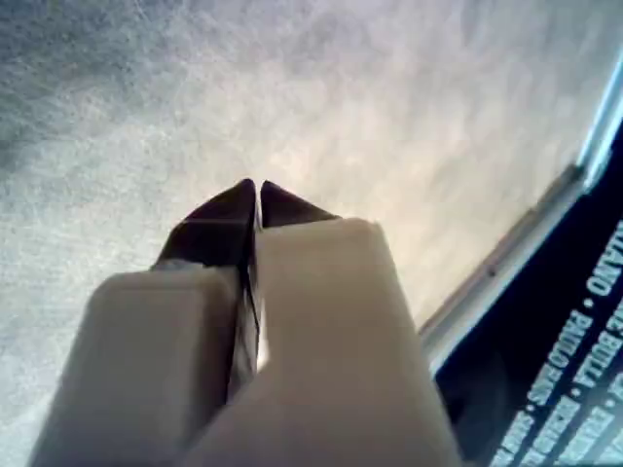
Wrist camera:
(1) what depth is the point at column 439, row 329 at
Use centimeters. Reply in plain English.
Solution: From the viewpoint of this photo, the point at column 439, row 329 is 33.5 cm away.
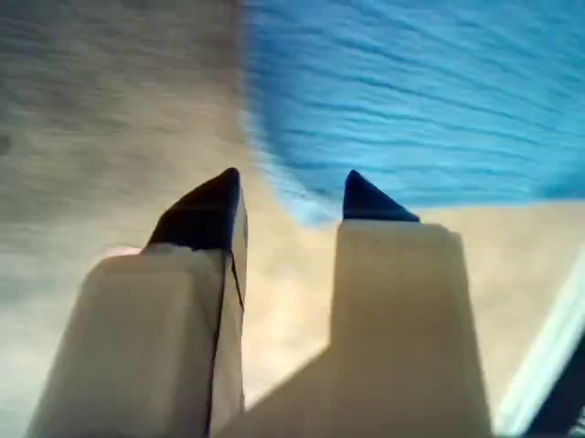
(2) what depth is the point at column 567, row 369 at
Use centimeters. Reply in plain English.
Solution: From the viewpoint of this photo, the point at column 567, row 369 is 49.3 cm away.
